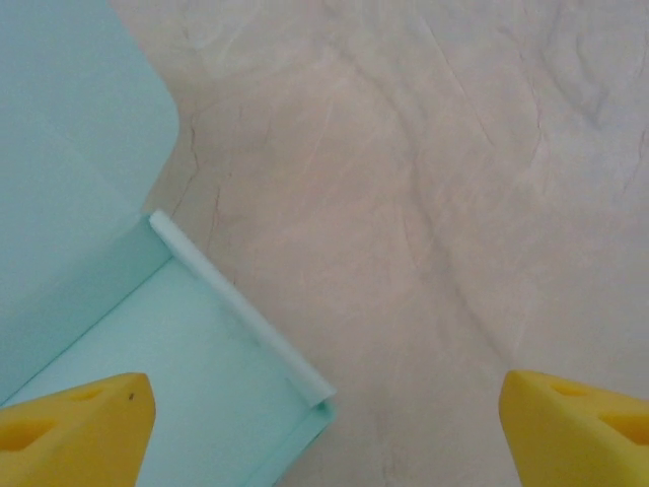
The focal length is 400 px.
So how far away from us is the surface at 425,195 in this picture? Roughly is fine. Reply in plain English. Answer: Looks like 21 centimetres.
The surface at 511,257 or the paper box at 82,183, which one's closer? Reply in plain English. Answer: The paper box at 82,183 is closest.
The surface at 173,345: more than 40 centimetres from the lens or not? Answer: No
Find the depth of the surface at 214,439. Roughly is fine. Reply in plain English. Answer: It's about 17 centimetres away.
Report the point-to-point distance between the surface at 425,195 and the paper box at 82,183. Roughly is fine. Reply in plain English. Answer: Best guess: 16 centimetres.
